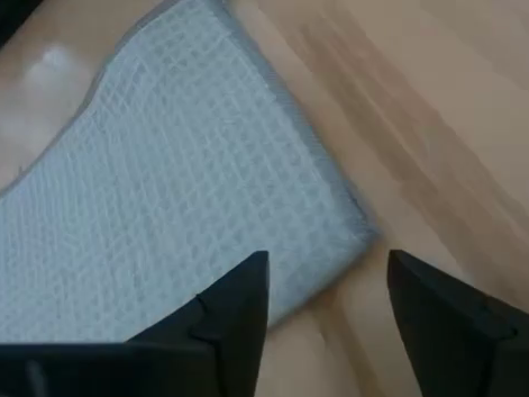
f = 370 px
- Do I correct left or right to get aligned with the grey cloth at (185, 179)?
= left
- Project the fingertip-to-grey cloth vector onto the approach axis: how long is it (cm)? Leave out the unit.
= 7.0
